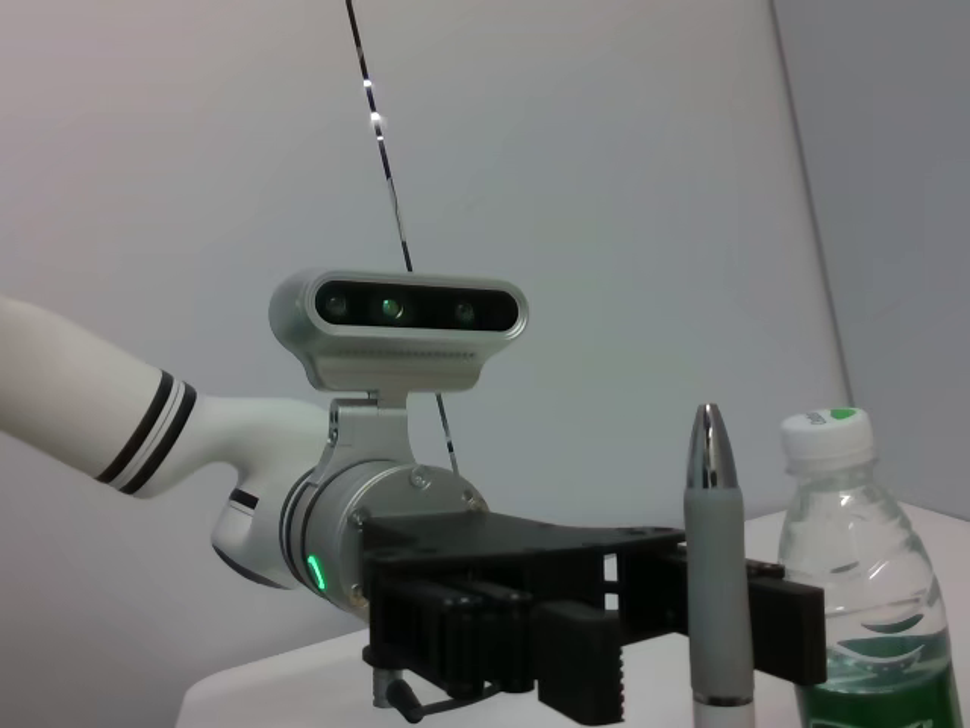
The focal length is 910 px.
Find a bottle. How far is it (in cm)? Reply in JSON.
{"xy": [851, 542], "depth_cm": 33.8}
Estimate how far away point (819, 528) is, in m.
0.343
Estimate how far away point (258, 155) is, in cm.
73.6
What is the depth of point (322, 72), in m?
0.743
